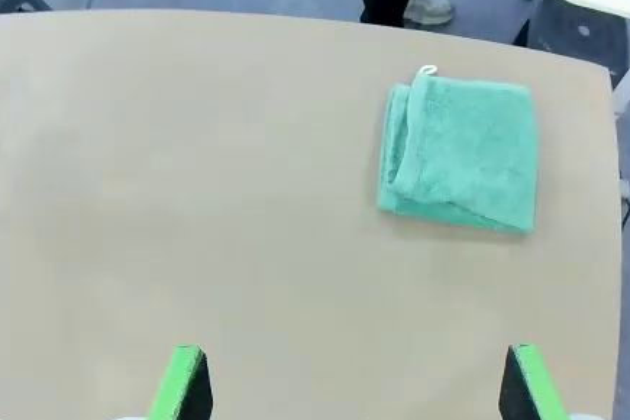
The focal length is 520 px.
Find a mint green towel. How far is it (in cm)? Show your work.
Pixel: (458, 157)
Edges: (382, 140), (536, 160)
Apparent size = sqrt((536 - 382)^2 + (160 - 140)^2) = 155 px
Real size: about 17.9 cm
Depth = focal length * real size / apparent size = 520 * 17.9 / 155 = 60.1 cm
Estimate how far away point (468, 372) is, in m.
0.524
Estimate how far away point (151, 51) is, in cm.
67.0
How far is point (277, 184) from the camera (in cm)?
59.8
